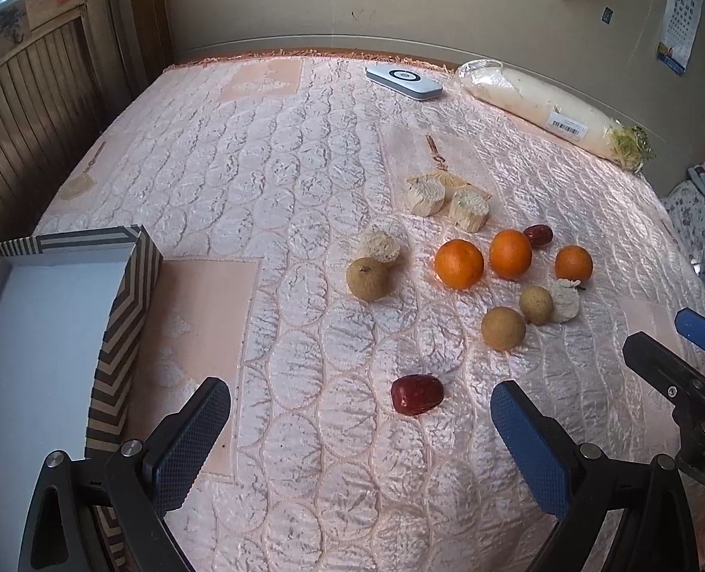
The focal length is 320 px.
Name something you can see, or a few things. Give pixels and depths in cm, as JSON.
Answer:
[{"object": "bed", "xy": [313, 178], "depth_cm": 24.7}, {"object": "striped box", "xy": [128, 291], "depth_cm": 14.9}, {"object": "red date", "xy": [416, 394], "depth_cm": 14.8}]

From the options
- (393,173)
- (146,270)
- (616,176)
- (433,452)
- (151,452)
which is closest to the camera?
(151,452)

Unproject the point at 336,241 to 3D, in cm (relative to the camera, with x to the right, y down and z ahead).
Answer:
(-1.1, -3.0, 21.5)

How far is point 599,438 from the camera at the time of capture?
0.487 feet

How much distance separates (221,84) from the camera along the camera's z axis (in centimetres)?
34.9

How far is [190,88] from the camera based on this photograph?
350 mm

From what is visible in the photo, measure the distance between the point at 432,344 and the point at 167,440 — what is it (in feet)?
0.490

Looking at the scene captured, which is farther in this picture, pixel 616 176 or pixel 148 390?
pixel 616 176

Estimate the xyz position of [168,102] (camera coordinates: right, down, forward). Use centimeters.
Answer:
(-25.3, -25.5, 32.8)

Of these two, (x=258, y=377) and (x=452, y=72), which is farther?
(x=452, y=72)

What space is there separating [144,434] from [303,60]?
0.506 meters

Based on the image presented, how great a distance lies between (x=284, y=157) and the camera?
0.259 meters

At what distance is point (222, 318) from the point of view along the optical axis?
0.177m

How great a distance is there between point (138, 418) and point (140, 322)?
0.058 metres

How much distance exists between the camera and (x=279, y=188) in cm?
23.8

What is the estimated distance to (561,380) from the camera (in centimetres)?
17.1

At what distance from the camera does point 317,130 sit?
0.937 ft

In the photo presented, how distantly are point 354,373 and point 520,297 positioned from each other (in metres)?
0.122
